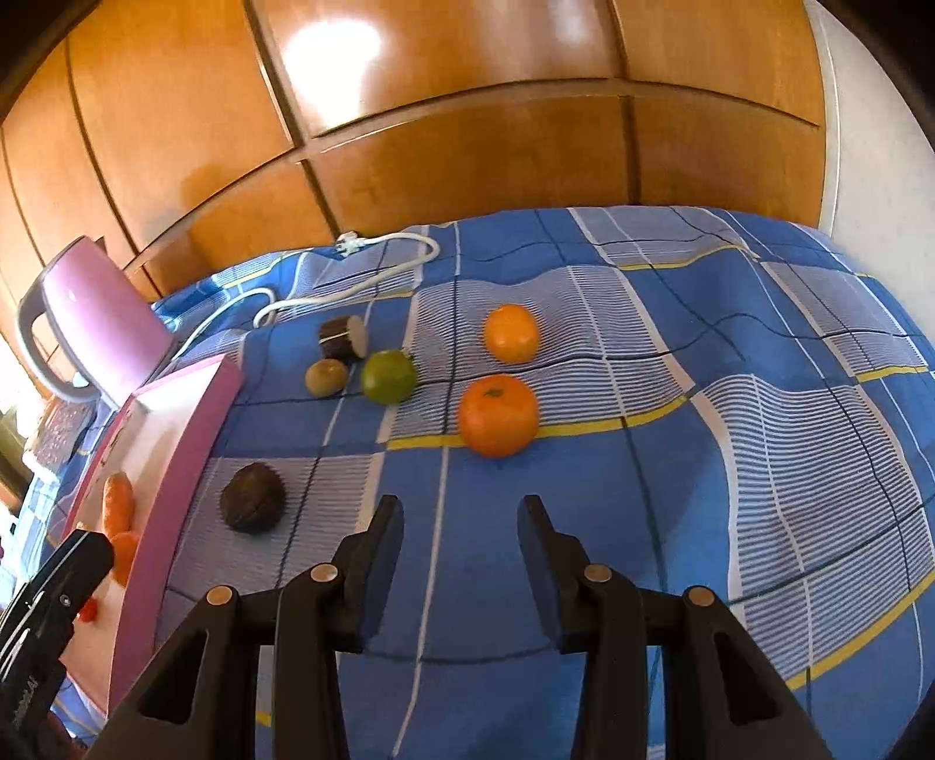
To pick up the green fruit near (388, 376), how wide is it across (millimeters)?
34 millimeters
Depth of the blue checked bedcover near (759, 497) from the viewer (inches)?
4.6 inches
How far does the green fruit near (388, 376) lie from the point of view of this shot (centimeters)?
20.2 centimeters
